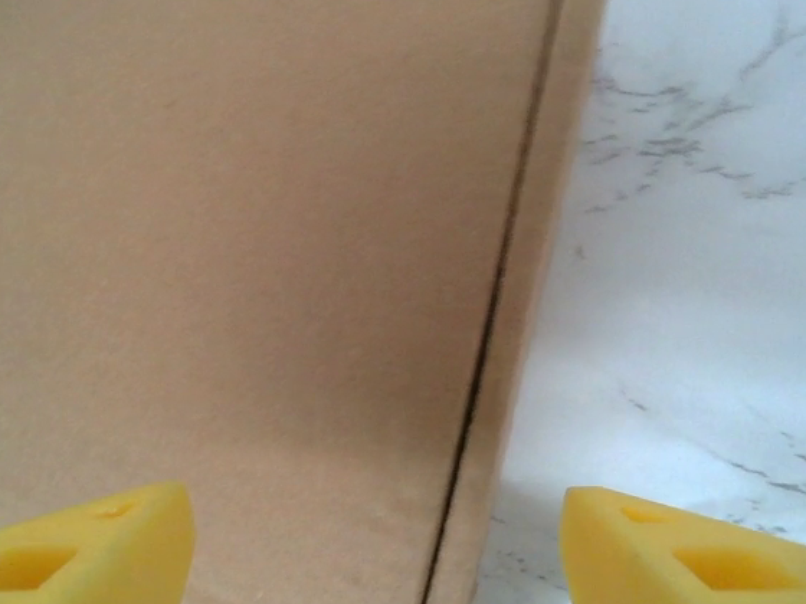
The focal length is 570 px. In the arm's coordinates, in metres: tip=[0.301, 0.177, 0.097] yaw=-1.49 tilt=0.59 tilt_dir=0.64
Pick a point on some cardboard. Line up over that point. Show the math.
Cardboard: pixel (231, 232)
Spot straight below the gripper: (428, 466)
Gap right in the picture: about -0.051 m
Gap up in the picture: about 0.054 m
Picture right, in the arm's axes = (cos(yaw), sin(yaw)) = (cos(-1.49), sin(-1.49)) = (0.081, -0.997)
Picture up, in the arm's axes = (-sin(yaw), cos(yaw)) = (0.997, 0.081)
Move = gap right * picture right + gap up * picture up = -0.051 * (0.081, -0.997) + 0.054 * (0.997, 0.081) = (0.050, 0.055) m
New position = tip + move = (0.301, 0.177) + (0.050, 0.055) = (0.351, 0.232) m
Length of the move = sqrt(0.050^2 + 0.055^2) = 0.074 m
Already lined up (within 0.02 m)? 0.074 >= 0.02, so no
